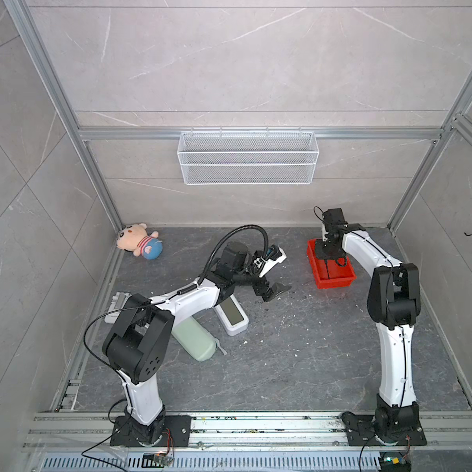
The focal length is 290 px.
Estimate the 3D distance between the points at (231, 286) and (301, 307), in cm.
38.1
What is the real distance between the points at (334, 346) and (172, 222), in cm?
81.8
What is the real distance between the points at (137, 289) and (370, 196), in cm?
97.6
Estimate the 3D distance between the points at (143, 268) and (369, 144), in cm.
93.2
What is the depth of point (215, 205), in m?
1.181
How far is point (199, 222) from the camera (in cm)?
127.0
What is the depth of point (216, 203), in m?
1.185
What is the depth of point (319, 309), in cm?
98.7
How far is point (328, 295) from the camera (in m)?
1.020
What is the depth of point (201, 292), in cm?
61.9
